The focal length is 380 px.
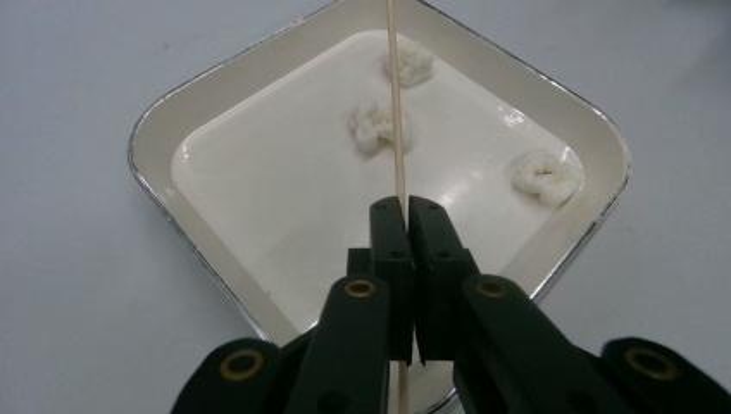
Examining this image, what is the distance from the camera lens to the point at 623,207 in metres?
0.15

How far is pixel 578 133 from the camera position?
0.16 metres

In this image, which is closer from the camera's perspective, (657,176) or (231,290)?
(231,290)

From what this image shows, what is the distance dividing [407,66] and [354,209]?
74 millimetres

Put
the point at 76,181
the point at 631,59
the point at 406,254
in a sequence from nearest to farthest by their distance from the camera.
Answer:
the point at 406,254 < the point at 76,181 < the point at 631,59

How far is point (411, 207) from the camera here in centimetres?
9.9

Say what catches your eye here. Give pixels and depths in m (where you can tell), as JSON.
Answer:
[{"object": "tray", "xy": [162, 130], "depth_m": 0.150}, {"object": "thin wooden skewer", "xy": [395, 104]}]

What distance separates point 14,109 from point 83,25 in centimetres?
6.1

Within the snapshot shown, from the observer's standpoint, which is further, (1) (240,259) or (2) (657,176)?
(2) (657,176)

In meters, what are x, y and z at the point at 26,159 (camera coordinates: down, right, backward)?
(-0.020, -0.143, -0.156)

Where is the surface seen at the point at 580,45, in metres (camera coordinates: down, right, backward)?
(-0.087, 0.115, -0.199)

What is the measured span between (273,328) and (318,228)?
40 millimetres

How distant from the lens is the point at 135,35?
0.641ft

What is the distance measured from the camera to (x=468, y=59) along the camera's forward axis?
0.582ft

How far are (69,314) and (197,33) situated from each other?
14.7cm

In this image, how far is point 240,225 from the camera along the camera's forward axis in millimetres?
142

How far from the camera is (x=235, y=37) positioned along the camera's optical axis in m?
0.20

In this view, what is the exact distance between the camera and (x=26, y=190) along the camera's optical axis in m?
0.15
